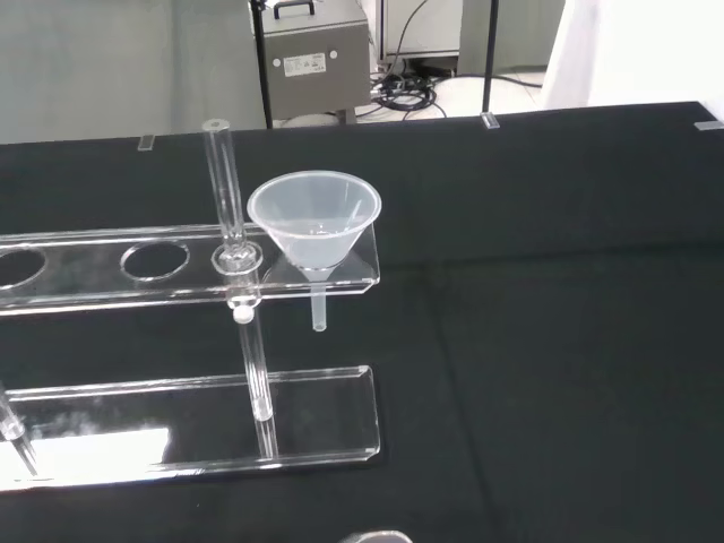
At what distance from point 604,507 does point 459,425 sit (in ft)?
0.422

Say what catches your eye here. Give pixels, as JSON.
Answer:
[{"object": "clear base plate", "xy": [192, 419]}, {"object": "transparent funnel stand", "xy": [112, 259]}, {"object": "clear plastic funnel", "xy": [313, 222]}]

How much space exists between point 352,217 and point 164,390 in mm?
263

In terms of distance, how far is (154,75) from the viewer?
1471 mm

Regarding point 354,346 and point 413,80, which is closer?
point 354,346

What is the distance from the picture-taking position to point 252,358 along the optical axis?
0.544 meters

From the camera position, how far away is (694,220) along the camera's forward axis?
83.5 centimetres

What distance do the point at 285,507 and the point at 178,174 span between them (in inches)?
20.31

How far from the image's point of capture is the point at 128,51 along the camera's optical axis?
1431 mm

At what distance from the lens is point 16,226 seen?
82.0 cm

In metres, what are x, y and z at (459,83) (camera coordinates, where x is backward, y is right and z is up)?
(-2.620, 0.356, 0.718)

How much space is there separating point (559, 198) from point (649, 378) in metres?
0.298

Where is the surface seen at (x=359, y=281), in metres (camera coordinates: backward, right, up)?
(-0.462, -0.004, -0.006)

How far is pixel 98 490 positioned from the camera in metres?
0.551

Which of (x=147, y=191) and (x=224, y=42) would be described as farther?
(x=224, y=42)

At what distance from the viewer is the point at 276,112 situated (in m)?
2.190

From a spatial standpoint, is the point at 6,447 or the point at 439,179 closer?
the point at 6,447

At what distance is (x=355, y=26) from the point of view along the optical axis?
2.091 meters
